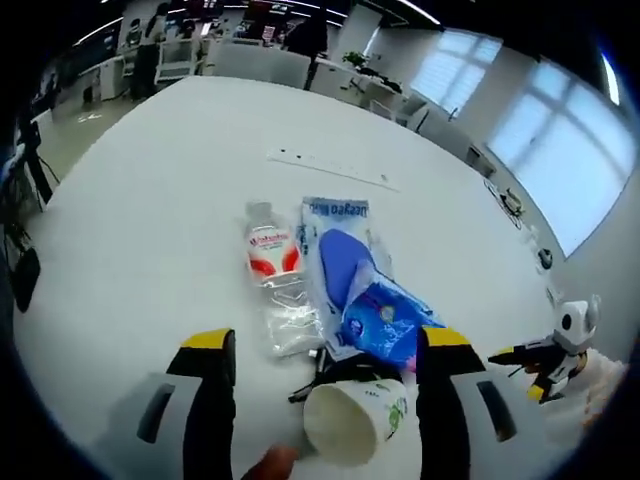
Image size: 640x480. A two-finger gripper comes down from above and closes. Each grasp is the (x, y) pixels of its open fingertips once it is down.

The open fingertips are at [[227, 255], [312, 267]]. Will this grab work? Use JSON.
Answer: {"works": true}

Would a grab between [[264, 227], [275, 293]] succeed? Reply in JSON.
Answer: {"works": false, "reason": "too_narrow"}

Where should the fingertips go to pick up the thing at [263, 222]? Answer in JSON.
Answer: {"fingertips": [[231, 264], [302, 251]]}

